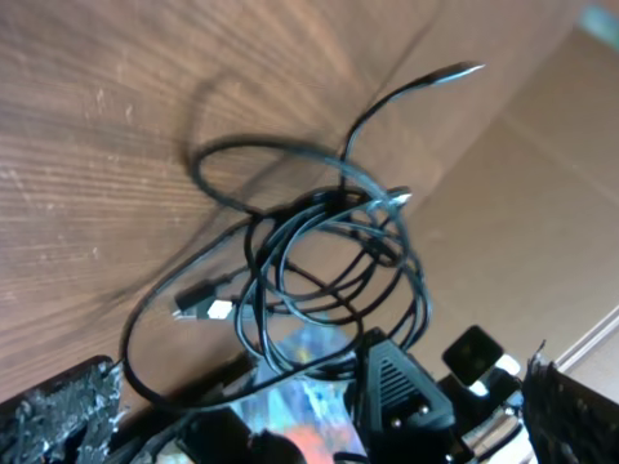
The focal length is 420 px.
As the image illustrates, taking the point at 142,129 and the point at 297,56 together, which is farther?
the point at 297,56

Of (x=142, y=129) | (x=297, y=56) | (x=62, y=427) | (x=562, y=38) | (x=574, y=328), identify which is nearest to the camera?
(x=62, y=427)

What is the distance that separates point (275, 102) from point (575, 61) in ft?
2.73

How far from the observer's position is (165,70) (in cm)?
14.1

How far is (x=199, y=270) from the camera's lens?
27.5 centimetres

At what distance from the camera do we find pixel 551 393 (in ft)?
0.27

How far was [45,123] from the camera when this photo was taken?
12.2cm

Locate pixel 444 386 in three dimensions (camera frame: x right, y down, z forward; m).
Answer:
(0.107, 0.123, 0.328)

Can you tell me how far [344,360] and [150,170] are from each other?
0.19m

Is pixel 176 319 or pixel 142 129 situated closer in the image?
pixel 142 129

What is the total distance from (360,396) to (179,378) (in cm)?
21.4

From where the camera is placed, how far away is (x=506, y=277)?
86.1cm

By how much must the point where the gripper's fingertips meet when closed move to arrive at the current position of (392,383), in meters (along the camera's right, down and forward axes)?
(0.054, 0.069, 0.188)

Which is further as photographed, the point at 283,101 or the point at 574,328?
the point at 574,328

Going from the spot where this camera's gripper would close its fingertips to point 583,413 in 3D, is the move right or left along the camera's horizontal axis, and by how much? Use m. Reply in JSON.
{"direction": "right", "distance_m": 0.046}

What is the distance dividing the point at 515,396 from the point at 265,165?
24.3 centimetres

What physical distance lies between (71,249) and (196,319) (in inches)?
6.77

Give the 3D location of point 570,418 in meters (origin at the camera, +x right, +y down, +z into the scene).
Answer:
(0.049, 0.035, 0.076)

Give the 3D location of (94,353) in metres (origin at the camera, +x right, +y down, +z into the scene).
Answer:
(-0.125, 0.071, 0.248)

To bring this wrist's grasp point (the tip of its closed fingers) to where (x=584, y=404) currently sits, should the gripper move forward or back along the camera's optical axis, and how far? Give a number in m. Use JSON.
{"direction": "back", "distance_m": 0.023}

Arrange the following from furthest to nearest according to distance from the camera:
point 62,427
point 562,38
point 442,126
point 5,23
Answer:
point 562,38 > point 442,126 > point 5,23 > point 62,427

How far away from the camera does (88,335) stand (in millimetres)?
227

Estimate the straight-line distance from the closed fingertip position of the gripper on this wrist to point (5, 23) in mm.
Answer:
109

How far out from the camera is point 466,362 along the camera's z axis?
32.5 centimetres

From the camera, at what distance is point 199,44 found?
14.4cm

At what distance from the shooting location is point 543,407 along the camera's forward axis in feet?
0.28

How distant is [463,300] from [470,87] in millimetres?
543
